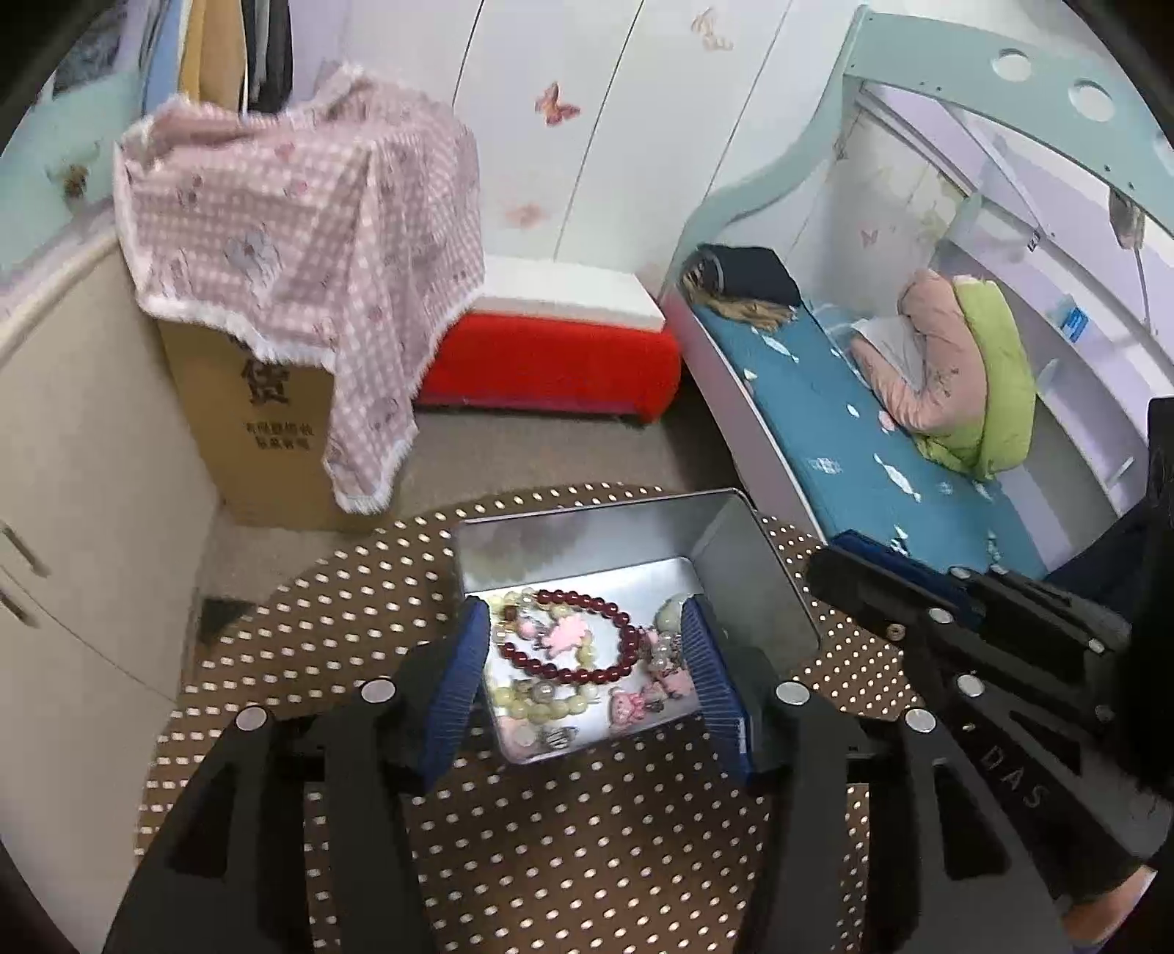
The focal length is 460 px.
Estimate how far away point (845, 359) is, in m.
1.333
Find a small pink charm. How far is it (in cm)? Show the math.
Location: (569, 634)
Edges: (542, 646), (586, 625)
Apparent size = √((586 - 542)² + (646 - 625)²) = 49 px
Physical size ≈ 2.4 cm
Distance from the camera = focal length · physical size / apparent size = 460 · 2.4 / 49 = 22.5 cm
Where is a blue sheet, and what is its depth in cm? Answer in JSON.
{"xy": [862, 475], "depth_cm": 91.8}
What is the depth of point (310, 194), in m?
0.392
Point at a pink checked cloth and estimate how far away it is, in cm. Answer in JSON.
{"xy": [320, 233], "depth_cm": 42.8}
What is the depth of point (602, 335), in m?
1.147
